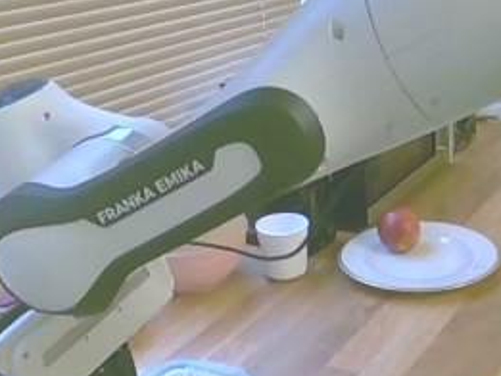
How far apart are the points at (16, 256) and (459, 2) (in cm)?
31.3
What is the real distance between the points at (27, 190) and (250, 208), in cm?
15.7
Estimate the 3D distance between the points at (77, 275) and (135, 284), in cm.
23.6
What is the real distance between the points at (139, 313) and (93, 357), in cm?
6.6
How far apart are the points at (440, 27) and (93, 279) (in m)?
0.266
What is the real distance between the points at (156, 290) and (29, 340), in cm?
15.4
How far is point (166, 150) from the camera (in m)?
0.445
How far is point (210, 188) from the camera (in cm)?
44.9
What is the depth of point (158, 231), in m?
0.470
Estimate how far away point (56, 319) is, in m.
0.645
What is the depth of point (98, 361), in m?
0.708
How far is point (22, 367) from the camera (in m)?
0.621
